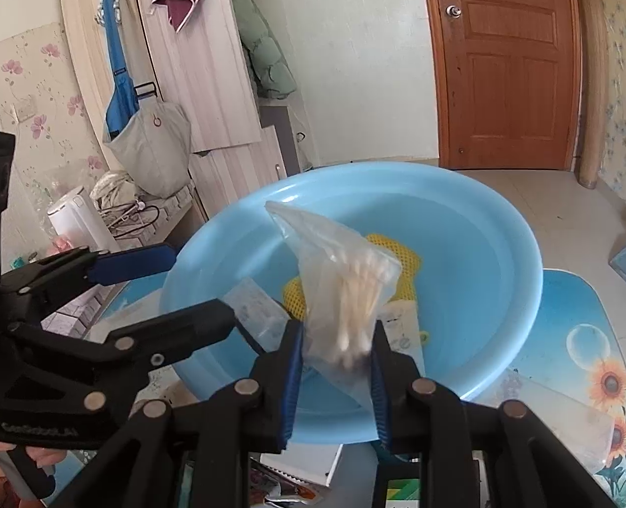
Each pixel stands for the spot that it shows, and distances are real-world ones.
Can you measure the spot at pixel 383,49 to the spot at pixel 75,169?
I'd say 145.0 centimetres.

Could you work out the distance between the spot at pixel 500,95 and the spot at pixel 509,15?
Best guess: 45.9 centimetres.

Estimate how far from the lens the spot at pixel 202,206 is.
Its depth is about 111.0 centimetres.

Of the two, the spot at pixel 573,367 and the spot at pixel 509,15, which is closest to the camera?
Looks like the spot at pixel 573,367.

Estimate the camera's range to the spot at pixel 319,289.
12.2 centimetres from the camera.

Tell me the distance from the viewpoint to the spot at pixel 75,169.
Approximately 87.9 centimetres.

Does the gap between the lens and the spot at pixel 383,49 exceed 52 centimetres?
yes

In this picture, how far from the camera is the spot at pixel 500,95?
Approximately 119.9 centimetres.

